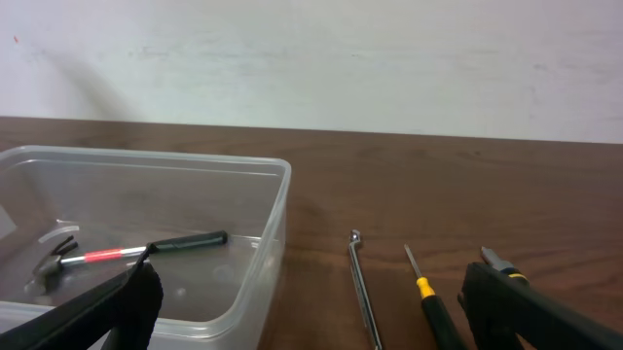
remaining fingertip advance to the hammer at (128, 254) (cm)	19.6
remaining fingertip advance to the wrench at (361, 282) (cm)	16.2
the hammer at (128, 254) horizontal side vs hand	left
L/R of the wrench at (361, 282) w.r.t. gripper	right
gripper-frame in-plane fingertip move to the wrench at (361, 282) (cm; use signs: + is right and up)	5.0, -15.1
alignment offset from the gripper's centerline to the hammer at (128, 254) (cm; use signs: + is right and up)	-19.4, -14.6
